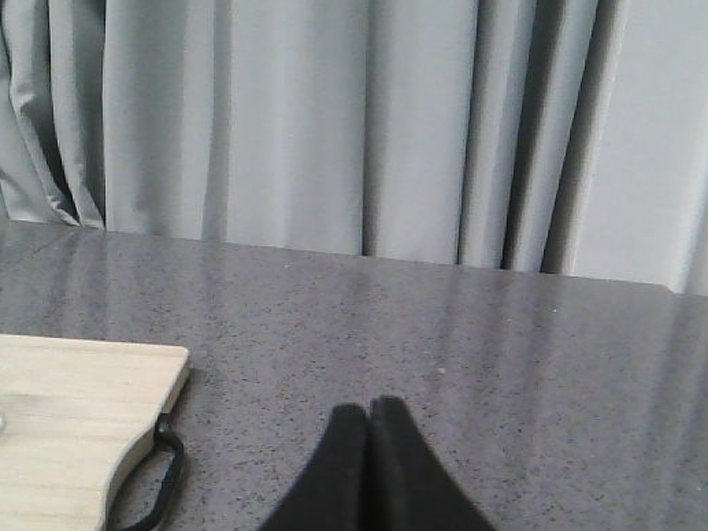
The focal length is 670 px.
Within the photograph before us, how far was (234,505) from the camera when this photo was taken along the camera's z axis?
0.342m

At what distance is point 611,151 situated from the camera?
721 mm

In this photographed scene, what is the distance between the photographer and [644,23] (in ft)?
2.231

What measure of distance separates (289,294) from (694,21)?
492 millimetres

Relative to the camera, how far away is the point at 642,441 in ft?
1.421

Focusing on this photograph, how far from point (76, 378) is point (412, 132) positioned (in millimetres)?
453

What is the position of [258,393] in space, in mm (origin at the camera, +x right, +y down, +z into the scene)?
(-64, 86, 451)

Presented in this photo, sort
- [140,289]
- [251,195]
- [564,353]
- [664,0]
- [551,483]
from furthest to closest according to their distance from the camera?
[251,195] > [664,0] > [140,289] > [564,353] > [551,483]

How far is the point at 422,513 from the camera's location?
78 mm

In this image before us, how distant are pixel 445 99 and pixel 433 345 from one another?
29.6cm

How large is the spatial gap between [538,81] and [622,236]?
0.197m

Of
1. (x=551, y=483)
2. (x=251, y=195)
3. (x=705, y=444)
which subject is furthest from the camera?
(x=251, y=195)

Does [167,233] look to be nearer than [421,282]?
No

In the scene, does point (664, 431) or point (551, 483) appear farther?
point (664, 431)

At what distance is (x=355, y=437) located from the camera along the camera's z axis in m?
0.098

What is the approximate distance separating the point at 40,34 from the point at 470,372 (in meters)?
0.551

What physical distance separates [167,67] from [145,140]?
0.269 ft

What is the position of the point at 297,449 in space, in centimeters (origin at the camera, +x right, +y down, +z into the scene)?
(-3.3, 10.8, 39.4)

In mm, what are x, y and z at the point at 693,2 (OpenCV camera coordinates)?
(341, -265, 670)

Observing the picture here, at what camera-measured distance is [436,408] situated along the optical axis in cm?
45.3

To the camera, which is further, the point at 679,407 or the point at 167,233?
the point at 167,233

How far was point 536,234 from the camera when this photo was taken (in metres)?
0.763

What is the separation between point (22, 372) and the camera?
41.7cm
